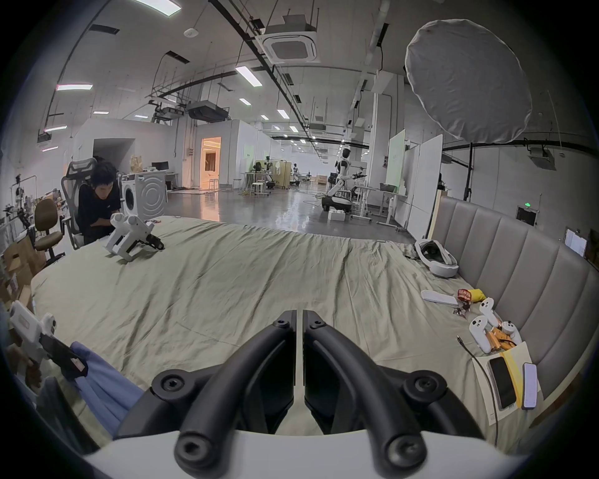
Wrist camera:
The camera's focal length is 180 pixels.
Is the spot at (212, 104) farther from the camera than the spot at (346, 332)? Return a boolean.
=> true
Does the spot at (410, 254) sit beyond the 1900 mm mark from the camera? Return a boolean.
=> false
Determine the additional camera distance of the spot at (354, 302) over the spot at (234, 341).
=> 162 mm
